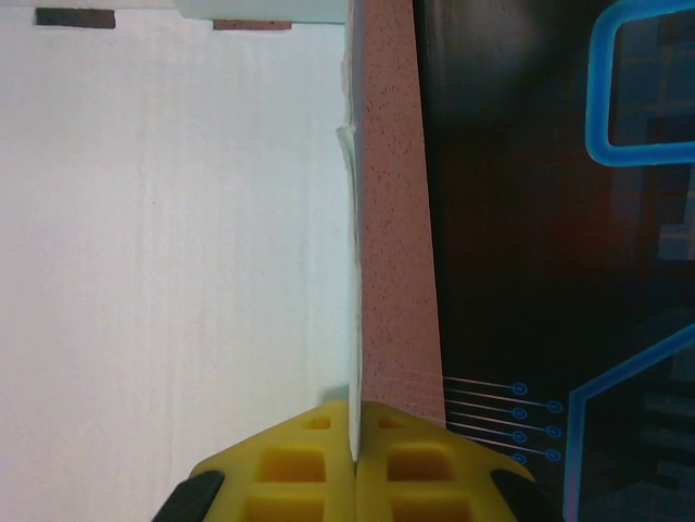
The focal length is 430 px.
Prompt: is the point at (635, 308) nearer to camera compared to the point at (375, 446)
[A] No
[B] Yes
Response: A

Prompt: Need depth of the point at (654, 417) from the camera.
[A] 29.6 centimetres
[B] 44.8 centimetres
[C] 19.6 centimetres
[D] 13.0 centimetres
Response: B

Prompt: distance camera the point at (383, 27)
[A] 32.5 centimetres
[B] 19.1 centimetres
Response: A

